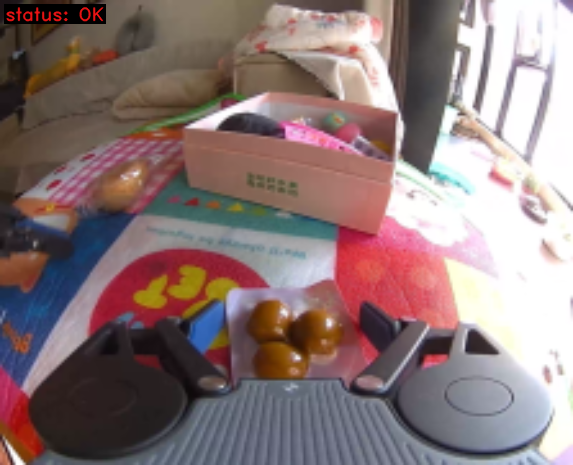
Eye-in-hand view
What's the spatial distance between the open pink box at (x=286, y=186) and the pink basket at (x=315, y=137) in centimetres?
approximately 4.9 cm
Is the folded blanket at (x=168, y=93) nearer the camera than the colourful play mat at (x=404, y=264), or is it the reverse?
the colourful play mat
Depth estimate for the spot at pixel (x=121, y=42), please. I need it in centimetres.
approximately 98.1 cm
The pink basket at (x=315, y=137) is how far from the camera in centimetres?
approximately 21.7 cm
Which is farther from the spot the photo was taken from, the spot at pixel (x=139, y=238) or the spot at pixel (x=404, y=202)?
the spot at pixel (x=404, y=202)
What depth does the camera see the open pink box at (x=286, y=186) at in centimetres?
approximately 22.4 cm
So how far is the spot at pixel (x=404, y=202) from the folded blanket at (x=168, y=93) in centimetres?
approximately 72.9 cm
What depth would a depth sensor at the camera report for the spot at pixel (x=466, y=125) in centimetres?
approximately 241.9 cm
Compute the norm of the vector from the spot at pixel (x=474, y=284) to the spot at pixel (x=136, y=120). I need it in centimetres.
approximately 96.8 cm
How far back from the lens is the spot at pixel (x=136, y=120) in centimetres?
approximately 72.4 cm
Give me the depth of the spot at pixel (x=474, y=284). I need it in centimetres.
approximately 18.7 cm
